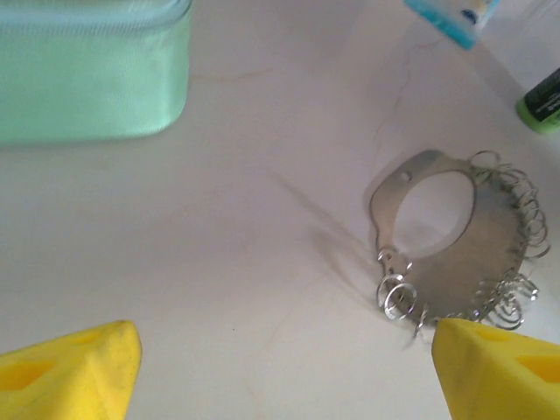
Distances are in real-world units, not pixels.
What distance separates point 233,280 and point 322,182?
9.5cm

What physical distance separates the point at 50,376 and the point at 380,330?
0.600 ft

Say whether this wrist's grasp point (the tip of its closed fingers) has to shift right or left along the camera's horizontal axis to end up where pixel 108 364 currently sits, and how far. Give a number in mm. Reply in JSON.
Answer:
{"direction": "left", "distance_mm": 42}

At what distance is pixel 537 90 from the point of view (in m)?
0.344

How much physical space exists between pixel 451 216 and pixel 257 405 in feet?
0.648

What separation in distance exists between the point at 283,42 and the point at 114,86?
17.5cm

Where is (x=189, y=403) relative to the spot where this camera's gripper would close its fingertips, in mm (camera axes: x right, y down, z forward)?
(-45, 58, 70)

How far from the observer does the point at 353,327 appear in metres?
0.205

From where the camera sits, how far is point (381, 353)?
0.204 metres

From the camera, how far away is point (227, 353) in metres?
0.178

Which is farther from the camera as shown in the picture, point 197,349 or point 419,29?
point 419,29

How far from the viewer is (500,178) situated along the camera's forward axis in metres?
0.307

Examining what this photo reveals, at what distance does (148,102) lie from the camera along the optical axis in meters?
0.190

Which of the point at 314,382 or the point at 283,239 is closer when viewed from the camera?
the point at 314,382

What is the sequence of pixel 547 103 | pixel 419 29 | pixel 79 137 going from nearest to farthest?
pixel 79 137
pixel 547 103
pixel 419 29

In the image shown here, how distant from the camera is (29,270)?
167mm

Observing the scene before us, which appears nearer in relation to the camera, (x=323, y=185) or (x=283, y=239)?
(x=283, y=239)

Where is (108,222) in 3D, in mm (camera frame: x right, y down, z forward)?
(-94, 7, 188)

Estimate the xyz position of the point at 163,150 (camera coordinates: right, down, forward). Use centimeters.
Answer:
(-7.4, -3.7, 21.7)

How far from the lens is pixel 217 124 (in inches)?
9.37

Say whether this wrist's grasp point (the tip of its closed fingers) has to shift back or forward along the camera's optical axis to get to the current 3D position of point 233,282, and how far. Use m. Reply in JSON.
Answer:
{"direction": "forward", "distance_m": 0.102}

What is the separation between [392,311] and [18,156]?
238mm

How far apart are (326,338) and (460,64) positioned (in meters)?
0.334

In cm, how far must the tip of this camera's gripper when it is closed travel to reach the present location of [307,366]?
10.8

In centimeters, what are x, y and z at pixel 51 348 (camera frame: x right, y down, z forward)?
(-5.1, 3.1, 7.6)

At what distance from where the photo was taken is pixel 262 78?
0.887 ft

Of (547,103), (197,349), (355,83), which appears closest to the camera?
(197,349)
